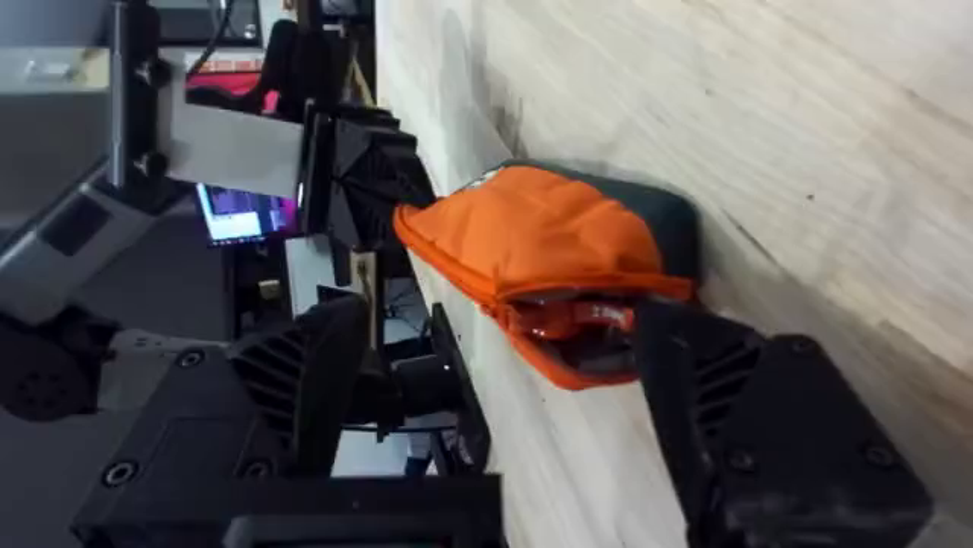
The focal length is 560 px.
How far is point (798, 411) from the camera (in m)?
0.12
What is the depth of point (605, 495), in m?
0.34
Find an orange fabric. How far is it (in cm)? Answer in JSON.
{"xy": [525, 235], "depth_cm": 22.2}
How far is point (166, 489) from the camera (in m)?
0.10
